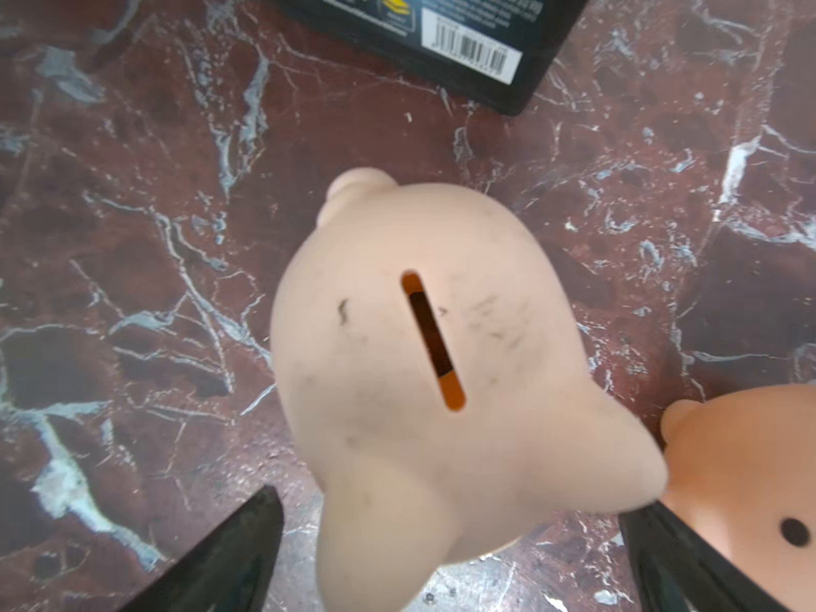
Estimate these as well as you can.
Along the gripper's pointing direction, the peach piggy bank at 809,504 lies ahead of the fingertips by 0.8 cm.
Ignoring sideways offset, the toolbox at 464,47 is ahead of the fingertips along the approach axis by 10.9 cm.
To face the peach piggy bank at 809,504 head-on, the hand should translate 11.4 cm to the right and 1.3 cm down.
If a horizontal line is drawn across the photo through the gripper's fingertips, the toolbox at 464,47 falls above it.
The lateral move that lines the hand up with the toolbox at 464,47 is 0.7 cm to the right.
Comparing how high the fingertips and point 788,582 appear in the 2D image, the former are higher.
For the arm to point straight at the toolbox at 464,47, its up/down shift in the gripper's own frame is 11.3 cm up.
